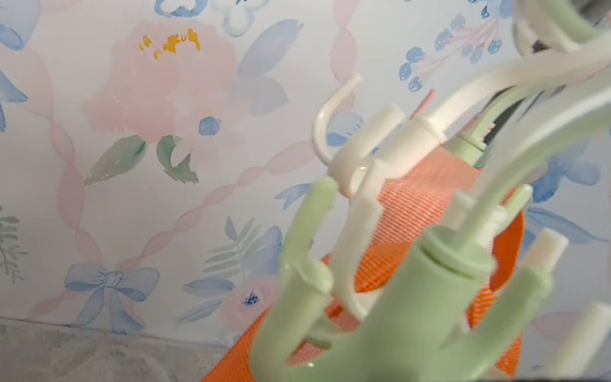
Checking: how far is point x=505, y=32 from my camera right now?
About 83.1 centimetres.
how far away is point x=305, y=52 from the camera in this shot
About 68.4 centimetres.
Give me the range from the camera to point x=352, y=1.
About 68.0 centimetres.
